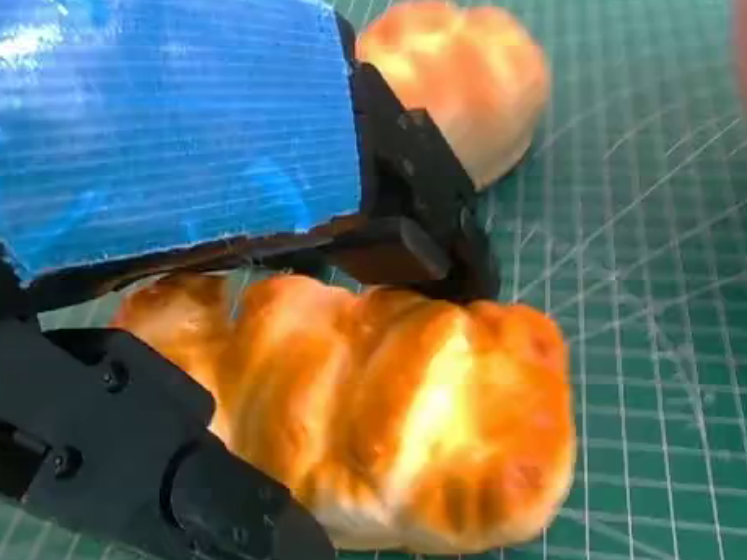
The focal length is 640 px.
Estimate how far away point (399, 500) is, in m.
0.123
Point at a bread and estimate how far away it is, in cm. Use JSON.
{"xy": [471, 67], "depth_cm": 19.7}
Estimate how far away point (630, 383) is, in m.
0.168
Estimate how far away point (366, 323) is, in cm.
13.9
